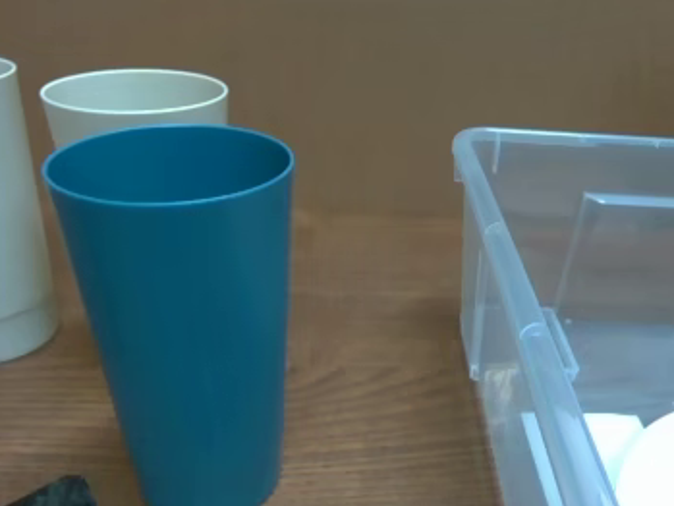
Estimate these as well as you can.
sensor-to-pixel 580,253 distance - 43 cm
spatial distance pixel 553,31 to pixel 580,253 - 22 cm
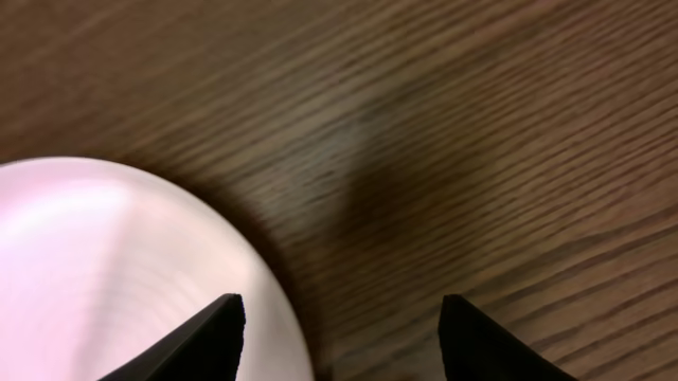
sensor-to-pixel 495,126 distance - 13 cm
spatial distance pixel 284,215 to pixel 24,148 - 12 cm
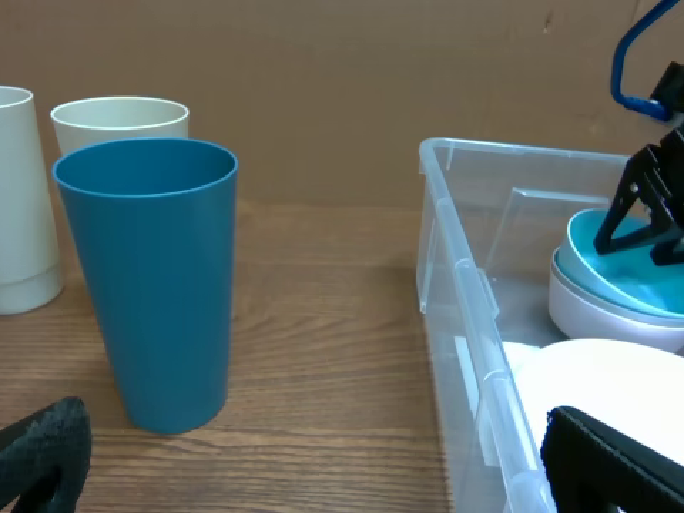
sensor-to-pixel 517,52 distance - 55 cm
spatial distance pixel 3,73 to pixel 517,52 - 60 cm
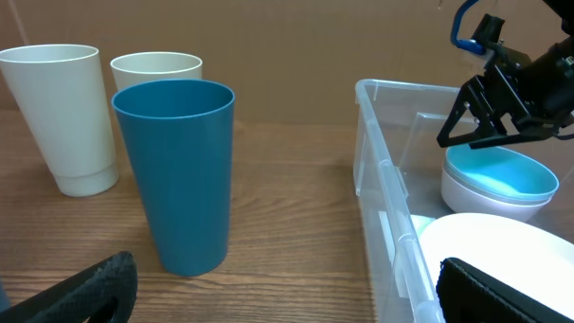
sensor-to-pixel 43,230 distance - 33 cm
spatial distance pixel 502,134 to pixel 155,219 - 34 cm
